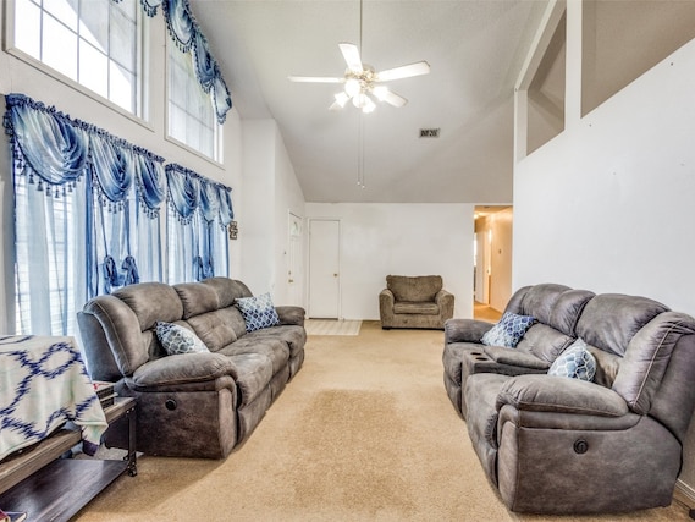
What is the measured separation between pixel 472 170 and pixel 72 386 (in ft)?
18.5

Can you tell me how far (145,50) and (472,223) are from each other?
545 cm

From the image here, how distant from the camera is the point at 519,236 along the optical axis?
4.09 meters

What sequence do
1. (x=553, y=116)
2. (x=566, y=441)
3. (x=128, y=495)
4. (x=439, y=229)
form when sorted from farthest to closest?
1. (x=439, y=229)
2. (x=553, y=116)
3. (x=128, y=495)
4. (x=566, y=441)

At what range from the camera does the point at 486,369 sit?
2376 millimetres

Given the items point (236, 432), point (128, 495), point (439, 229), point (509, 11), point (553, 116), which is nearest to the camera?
point (128, 495)

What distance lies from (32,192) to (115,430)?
4.78 feet

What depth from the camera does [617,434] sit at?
159 centimetres

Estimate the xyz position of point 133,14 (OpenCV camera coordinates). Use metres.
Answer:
(-1.80, -2.09, 3.10)

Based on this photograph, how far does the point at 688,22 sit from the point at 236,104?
4727mm

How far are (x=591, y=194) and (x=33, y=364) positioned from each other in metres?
3.54

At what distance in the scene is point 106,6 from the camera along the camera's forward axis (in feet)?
9.07

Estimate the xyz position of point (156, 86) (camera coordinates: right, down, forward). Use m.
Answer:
(-1.71, -1.58, 3.30)

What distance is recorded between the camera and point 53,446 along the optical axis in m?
1.56

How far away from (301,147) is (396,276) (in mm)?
2748

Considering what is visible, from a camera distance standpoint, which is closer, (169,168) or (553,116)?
(169,168)

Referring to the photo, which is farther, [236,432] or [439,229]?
[439,229]

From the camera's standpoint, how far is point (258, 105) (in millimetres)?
4753

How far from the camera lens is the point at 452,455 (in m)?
2.20

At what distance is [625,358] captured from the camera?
1.73 metres

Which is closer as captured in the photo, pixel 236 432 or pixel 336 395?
pixel 236 432

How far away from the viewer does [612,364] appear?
1876 millimetres

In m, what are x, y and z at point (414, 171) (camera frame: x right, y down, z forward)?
(1.13, -1.48, 5.89)
